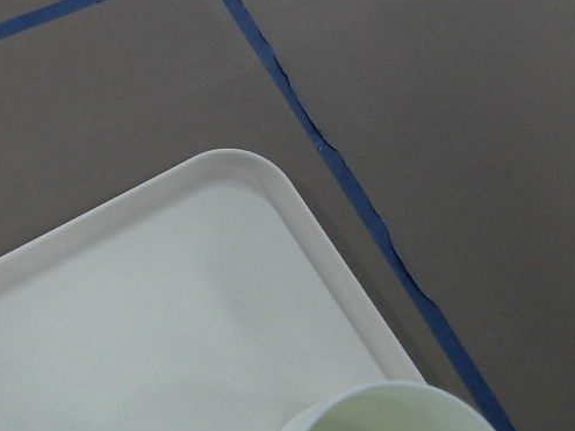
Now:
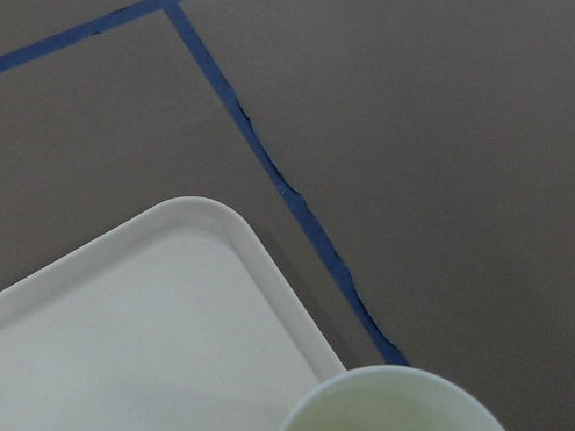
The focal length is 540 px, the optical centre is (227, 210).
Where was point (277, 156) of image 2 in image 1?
[314, 112]
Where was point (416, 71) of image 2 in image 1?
[455, 32]
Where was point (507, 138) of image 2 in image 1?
[546, 101]
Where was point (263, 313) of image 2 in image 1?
[300, 265]
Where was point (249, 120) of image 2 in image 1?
[286, 76]
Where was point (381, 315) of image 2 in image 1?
[418, 271]
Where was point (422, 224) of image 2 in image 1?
[460, 183]
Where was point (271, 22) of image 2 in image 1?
out of view
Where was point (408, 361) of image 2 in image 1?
[445, 317]
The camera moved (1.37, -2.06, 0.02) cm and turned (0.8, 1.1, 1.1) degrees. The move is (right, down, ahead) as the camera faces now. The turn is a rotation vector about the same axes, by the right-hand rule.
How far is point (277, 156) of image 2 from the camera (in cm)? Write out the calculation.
Match in image 1: (314, 112)
Lens distortion: small
Without the rotation = (314, 112) rotated by (-0.8, -1.1, -1.1) degrees = (301, 118)
Disparity in y = 118 - 156 = -38 px
Pixels from centre = 118 - 210 = -92 px
Depth = (focal length * move down - pixels from centre * move ahead) / disparity = (540 * (-2.06) - (-92) * 0.02) / (-38) = (-1112.4 - (-1.84)) / (-38) = -1110.56 / (-38) = 29.2 cm
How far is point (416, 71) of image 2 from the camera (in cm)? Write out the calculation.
Match in image 1: (455, 32)
Lens distortion: small
Without the rotation = (455, 32) rotated by (-0.8, -1.1, -1.1) degrees = (439, 37)
Disparity in y = 37 - 71 = -34 px
Pixels from centre = 37 - 210 = -173 px
Depth = (focal length * move down - pixels from centre * move ahead) / disparity = (540 * (-2.06) - (-173) * 0.02) / (-34) = (-1112.4 - (-3.46)) / (-34) = -1108.94 / (-34) = 32.6 cm
